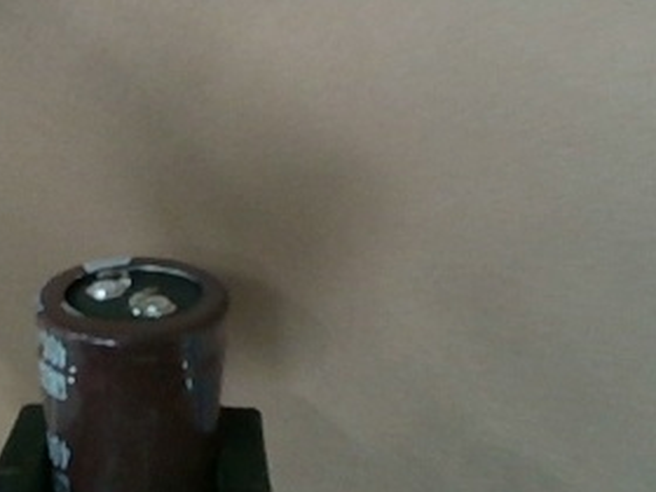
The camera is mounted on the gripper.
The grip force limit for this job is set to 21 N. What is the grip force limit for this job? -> 21 N
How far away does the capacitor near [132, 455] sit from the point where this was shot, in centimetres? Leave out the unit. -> 13.1
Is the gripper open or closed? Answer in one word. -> Open
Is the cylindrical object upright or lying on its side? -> It is upright, with its round end facing up.
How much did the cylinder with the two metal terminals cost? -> Can't tell from the photo.
